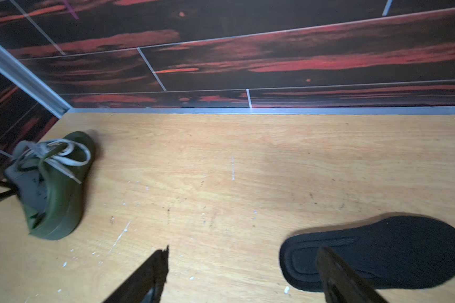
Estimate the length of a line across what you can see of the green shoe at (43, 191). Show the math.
Real span ~ 20.3 cm
Edges: (35, 235), (53, 139)
Span in pixels = sqrt((53 - 35)**2 + (235 - 139)**2) = 98 px
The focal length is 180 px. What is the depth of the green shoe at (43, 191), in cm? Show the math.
Distance from the camera = focal length * real span / span in pixels = 180 * 20.3 / 98 = 37.3 cm
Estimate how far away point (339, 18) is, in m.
0.277
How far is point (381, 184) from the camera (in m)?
0.285
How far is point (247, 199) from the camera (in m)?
0.315
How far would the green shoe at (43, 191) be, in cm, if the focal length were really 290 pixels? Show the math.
Distance from the camera = focal length * real span / span in pixels = 290 * 20.3 / 98 = 60.1 cm
